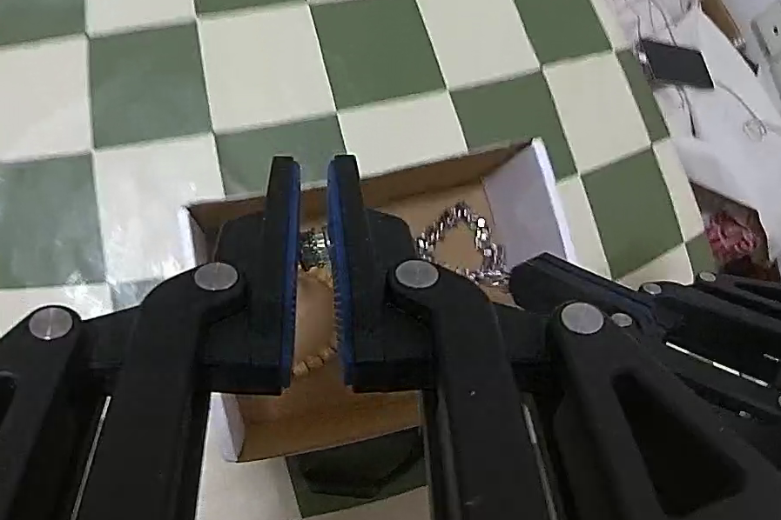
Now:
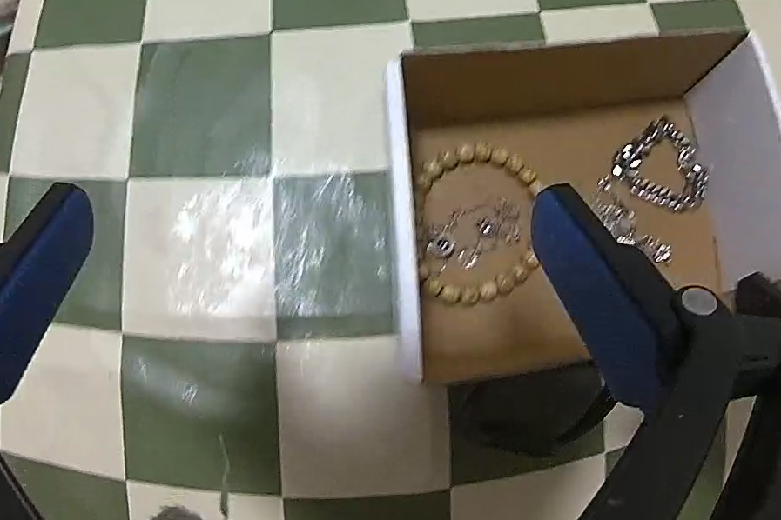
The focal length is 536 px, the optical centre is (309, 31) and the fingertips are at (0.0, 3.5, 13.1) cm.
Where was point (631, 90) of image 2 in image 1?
[428, 185]
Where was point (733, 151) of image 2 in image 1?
[523, 237]
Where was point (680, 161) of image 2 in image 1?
[477, 241]
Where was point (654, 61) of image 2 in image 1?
[434, 172]
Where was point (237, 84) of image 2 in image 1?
[67, 202]
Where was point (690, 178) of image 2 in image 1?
[488, 255]
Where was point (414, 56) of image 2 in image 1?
[199, 201]
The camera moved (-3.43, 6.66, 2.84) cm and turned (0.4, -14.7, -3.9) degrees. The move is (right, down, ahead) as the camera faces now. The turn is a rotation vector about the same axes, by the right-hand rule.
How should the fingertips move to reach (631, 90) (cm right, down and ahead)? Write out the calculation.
Match in image 1: (428, 185)
Lens distortion: noticeable, but triangulation still works here
With the camera's turn undone = (428, 185) rotated by (-0.4, 14.7, 3.9) degrees = (572, 217)
Parallax in y = 217 - 90 = 127 px
Pixels from centre = 217 - 31 = 186 px
Depth = (focal length · move down - pixels from centre · move ahead) / parallax = (536 · 6.66 - 186 · 2.84) / 127 = (3569.76 - 528.24) / 127 = 3041.52 / 127 = 23.9 cm
Right of the camera ≈ 16.6 cm
Down from the camera ≈ 3.1 cm
From the fingertips = (right, down, depth) - fingertips = (16.6, 3.1, 23.9) - (0.0, 3.5, 13.1) = (16.6, -0.4, 10.8) cm
If I closed now, would that point be between the fingertips? no
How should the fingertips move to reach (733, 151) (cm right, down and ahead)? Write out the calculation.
Match in image 1: (523, 237)
Lens distortion: noticeable, but triangulation still works here
With the camera's turn undone = (523, 237) rotated by (-0.4, 14.7, 3.9) degrees = (688, 294)
Parallax in y = 294 - 151 = 143 px
Pixels from centre = 294 - 31 = 263 px
Depth = (focal length · move down - pixels from centre · move ahead) / parallax = (536 · 6.66 - 263 · 2.84) / 143 = (3569.76 - 746.92) / 143 = 2822.84 / 143 = 19.7 cm
Right of the camera ≈ 20.9 cm
Down from the camera ≈ 5.9 cm
From the fingertips = (right, down, depth) - fingertips = (20.9, 5.9, 19.7) - (0.0, 3.5, 13.1) = (20.9, 2.4, 6.6) cm
If I closed now, would that point be between the fingertips? no
